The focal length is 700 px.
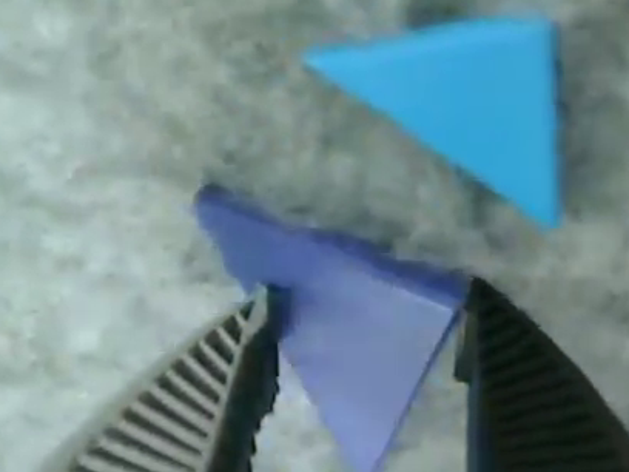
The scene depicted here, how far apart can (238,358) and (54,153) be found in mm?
40

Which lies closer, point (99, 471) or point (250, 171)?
point (99, 471)

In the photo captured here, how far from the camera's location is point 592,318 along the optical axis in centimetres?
12.0

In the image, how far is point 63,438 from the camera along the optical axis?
0.133 metres

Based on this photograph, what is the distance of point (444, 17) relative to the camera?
9.5 cm

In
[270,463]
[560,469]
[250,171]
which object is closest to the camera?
[560,469]

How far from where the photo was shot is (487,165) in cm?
9.8

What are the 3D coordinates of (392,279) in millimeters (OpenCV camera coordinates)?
(12, 7, 106)

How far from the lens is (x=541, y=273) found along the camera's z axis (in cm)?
11.6

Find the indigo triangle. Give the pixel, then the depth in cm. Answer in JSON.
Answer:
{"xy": [344, 321], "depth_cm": 11.2}

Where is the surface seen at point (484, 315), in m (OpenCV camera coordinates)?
(0.026, 0.012, 0.109)

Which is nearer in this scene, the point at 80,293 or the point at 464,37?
the point at 464,37

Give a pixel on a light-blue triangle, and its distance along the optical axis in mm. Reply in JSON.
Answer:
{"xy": [470, 107], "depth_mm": 93}

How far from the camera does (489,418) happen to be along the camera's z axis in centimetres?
9.1

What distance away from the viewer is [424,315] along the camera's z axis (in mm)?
107

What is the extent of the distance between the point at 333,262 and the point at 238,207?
0.67 inches

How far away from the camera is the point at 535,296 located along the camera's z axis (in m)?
0.118

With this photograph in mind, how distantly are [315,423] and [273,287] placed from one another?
0.032 metres

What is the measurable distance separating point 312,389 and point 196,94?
5.3cm
